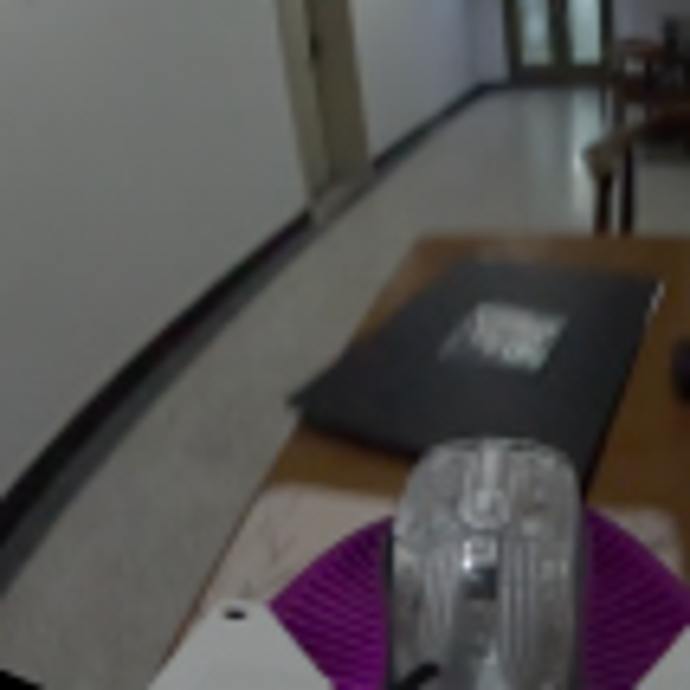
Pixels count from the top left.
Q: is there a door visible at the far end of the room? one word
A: Yes
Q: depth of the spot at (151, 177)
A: 201 cm.
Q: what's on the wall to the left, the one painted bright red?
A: The wall on the left isn't bright red, it's a plain whitish grey with a dark strip along its base.
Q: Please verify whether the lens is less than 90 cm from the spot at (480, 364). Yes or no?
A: Yes.
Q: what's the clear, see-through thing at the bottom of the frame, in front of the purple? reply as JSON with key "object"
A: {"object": "computer mouse"}
